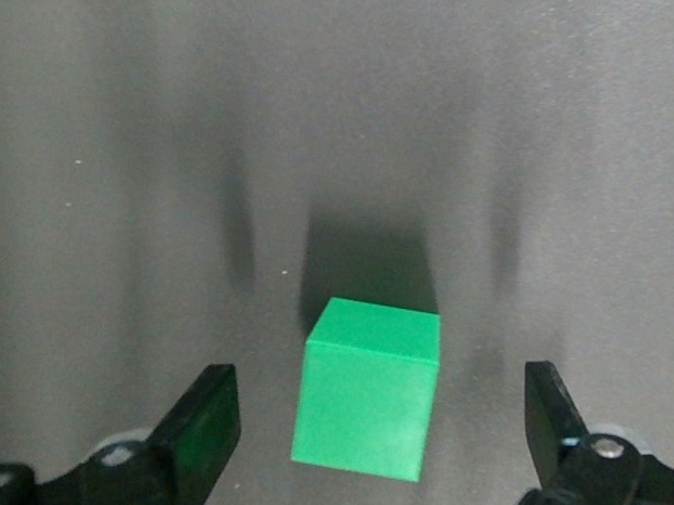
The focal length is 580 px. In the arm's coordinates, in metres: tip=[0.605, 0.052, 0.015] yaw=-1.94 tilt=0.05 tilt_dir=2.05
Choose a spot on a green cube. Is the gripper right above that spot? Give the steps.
Green cube: at (373, 355)
Spot straight below the gripper: (382, 408)
Offset right in the image ≈ -0.001 m
Offset up in the image ≈ 0.021 m
Image right, in the arm's axes = (cos(yaw), sin(yaw)) = (cos(-1.94), sin(-1.94)) = (-0.361, -0.933)
Image up, in the arm's axes = (-sin(yaw), cos(yaw)) = (0.933, -0.361)
Move = offset right × image right + offset up × image up = -0.001 × (-0.361, -0.933) + 0.021 × (0.933, -0.361) = (0.020, -0.007) m
Target = tip + move = (0.605, 0.052) + (0.020, -0.007) = (0.625, 0.045) m
Length of the move = √(0.020² + (-0.007)²) = 0.021 m
Lined up (within 0.02 m)? 0.021 ≥ 0.02, so no
